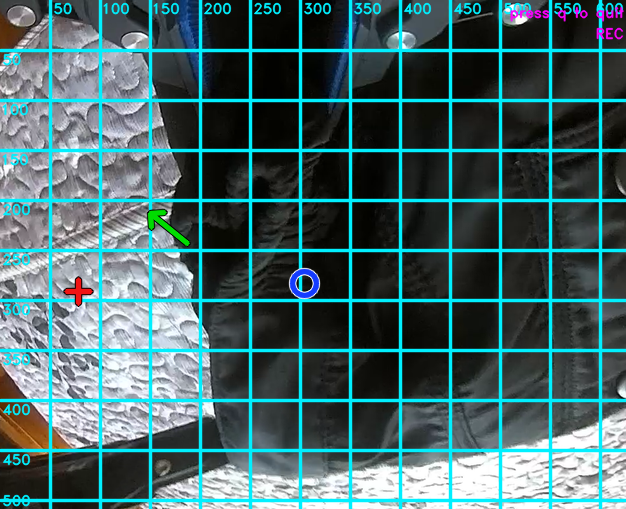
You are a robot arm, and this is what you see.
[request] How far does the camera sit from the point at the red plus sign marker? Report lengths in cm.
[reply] 26.3
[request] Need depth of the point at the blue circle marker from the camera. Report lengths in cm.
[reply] 12.6
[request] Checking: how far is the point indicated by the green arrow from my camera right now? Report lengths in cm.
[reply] 22.1
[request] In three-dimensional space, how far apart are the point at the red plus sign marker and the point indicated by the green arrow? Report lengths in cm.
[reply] 10.8
